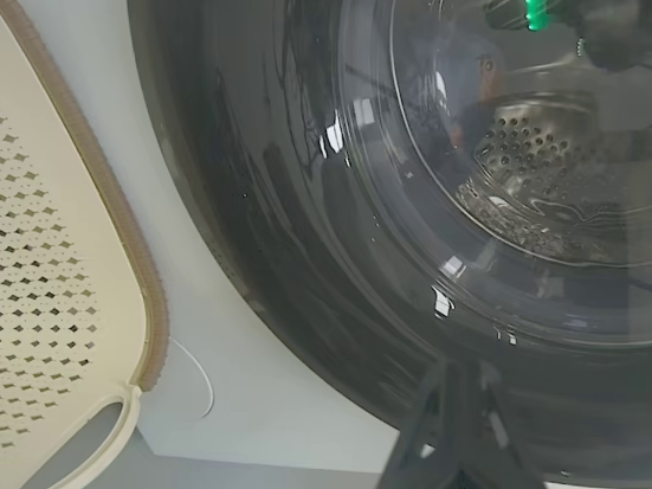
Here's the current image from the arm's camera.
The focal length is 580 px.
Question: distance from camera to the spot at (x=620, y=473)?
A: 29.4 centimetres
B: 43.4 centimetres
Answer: A

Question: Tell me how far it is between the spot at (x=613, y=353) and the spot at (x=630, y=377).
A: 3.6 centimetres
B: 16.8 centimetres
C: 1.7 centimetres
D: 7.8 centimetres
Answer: C

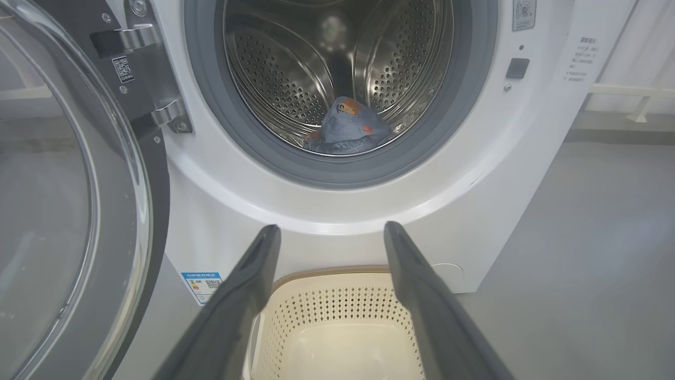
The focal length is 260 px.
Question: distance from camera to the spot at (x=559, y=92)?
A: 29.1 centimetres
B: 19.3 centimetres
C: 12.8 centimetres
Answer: A

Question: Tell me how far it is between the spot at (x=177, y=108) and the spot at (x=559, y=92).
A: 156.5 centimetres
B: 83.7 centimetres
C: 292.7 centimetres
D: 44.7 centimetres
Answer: D

